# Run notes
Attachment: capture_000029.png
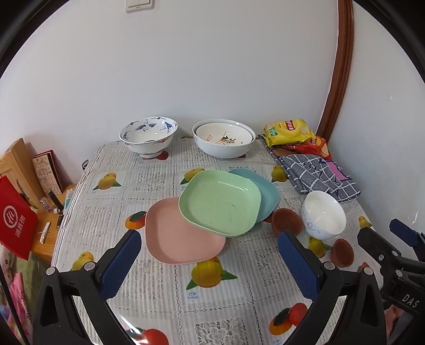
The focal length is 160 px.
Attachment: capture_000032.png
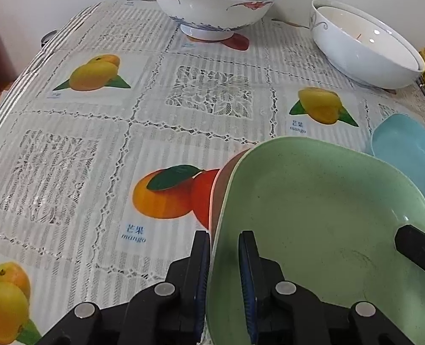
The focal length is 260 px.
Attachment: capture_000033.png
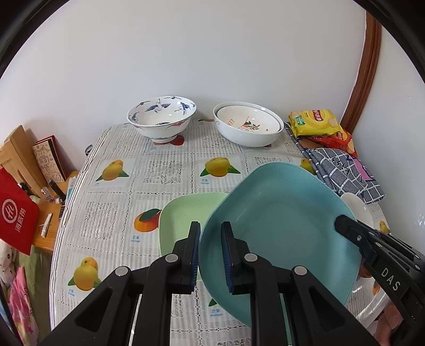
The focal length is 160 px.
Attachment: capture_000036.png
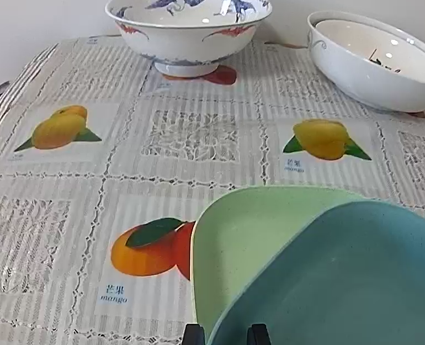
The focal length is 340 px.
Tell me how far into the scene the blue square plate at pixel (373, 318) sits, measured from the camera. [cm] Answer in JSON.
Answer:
{"result_cm": 12.7}
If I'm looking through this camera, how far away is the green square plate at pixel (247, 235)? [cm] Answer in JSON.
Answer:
{"result_cm": 20.8}
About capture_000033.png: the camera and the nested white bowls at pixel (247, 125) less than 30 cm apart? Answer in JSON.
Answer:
{"result": false}
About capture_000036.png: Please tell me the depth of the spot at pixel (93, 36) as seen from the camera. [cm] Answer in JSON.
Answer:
{"result_cm": 46.1}
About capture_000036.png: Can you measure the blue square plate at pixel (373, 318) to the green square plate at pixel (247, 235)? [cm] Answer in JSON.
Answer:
{"result_cm": 9.8}
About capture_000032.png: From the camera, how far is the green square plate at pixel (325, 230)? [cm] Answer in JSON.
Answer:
{"result_cm": 14.6}
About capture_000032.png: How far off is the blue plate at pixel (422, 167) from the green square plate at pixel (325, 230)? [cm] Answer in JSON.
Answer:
{"result_cm": 20.0}
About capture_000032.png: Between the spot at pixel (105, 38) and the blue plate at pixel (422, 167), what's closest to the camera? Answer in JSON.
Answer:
{"result": "blue plate at pixel (422, 167)"}
